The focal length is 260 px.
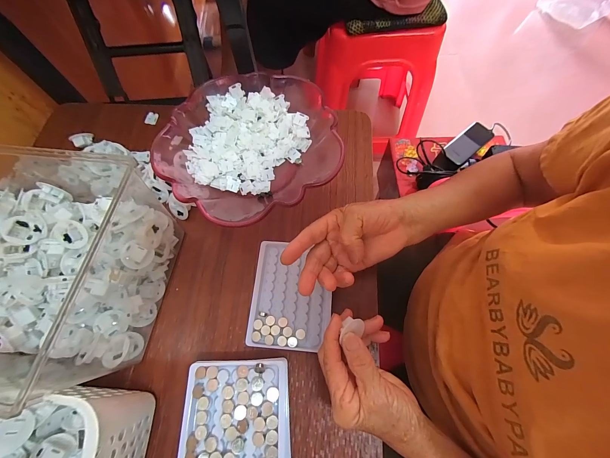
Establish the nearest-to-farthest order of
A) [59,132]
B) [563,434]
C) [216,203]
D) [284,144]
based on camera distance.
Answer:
[563,434]
[216,203]
[284,144]
[59,132]

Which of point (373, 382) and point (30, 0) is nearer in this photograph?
point (373, 382)

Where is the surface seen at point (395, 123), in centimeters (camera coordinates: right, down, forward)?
(45.0, -52.6, 129.4)

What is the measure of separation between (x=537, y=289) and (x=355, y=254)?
0.495 ft

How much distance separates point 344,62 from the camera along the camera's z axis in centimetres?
69.4

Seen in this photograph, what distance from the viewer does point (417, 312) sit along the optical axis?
1.200 ft

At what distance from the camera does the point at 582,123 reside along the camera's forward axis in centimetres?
23.4

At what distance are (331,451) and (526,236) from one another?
287 mm

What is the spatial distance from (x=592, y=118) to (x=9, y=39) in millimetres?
737

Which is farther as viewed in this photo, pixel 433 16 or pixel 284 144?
pixel 433 16

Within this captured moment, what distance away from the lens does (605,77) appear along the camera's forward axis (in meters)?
1.33

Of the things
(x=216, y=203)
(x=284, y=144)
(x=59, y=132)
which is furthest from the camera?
(x=59, y=132)

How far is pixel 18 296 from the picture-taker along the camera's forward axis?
26.9 centimetres

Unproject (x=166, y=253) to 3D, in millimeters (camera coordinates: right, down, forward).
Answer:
(-175, 31, 329)

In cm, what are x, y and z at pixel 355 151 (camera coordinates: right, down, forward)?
(8.0, -12.5, 41.7)

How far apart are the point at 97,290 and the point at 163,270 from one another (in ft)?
0.23

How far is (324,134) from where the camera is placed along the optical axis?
1.244 feet

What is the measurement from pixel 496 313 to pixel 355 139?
308 mm

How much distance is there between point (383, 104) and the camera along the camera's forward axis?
4.029ft

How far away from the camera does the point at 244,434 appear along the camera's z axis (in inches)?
9.58

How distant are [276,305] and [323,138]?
0.797 feet

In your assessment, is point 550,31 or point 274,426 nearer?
point 274,426

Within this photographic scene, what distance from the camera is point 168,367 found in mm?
312
